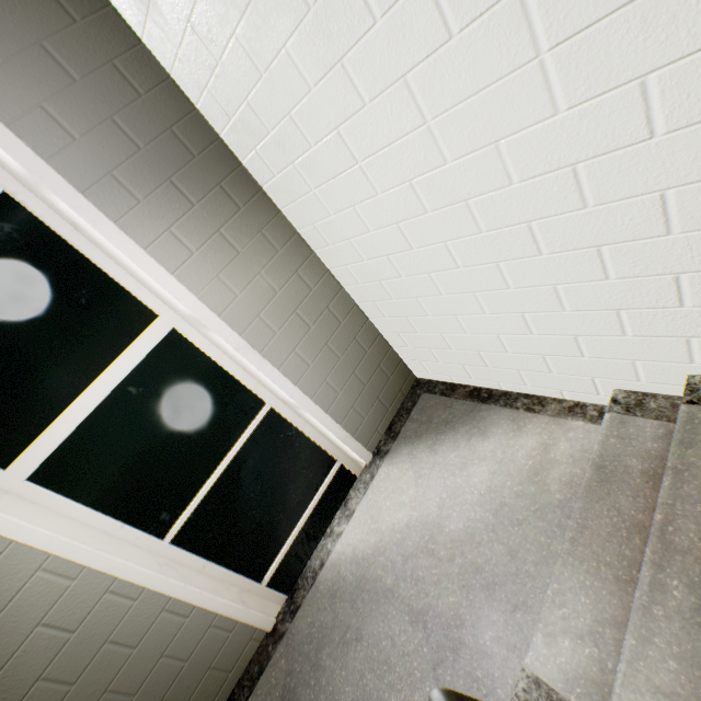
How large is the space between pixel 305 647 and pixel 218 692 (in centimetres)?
62

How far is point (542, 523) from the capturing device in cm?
179

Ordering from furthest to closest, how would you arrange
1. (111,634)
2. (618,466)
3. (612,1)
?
1. (111,634)
2. (618,466)
3. (612,1)

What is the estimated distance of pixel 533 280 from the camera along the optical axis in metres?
1.58

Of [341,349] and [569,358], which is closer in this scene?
[569,358]

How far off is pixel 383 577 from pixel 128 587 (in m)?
1.39

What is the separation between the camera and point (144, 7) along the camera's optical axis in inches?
62.0

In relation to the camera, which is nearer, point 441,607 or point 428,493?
point 441,607

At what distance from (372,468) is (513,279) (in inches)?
68.4

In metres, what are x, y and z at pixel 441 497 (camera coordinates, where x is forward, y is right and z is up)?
(2.20, 0.57, -0.93)

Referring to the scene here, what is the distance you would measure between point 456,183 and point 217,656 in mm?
2907

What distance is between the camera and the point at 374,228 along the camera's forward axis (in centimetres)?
189

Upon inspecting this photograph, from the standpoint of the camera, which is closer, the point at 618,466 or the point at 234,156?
the point at 618,466

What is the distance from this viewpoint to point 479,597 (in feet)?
5.70

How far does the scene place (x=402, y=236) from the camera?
5.95 ft

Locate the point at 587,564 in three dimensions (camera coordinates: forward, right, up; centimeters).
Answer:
(144, 97, -88)

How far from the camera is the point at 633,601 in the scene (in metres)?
1.17

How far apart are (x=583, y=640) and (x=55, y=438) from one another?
245cm

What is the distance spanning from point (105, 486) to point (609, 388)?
9.03ft

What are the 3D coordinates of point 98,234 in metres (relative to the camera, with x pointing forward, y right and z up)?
(1.68, -1.21, 0.55)

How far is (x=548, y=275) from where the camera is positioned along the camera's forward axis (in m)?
1.51

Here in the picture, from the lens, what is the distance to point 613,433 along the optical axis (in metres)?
1.70

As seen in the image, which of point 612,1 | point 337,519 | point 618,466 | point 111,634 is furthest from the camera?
point 337,519
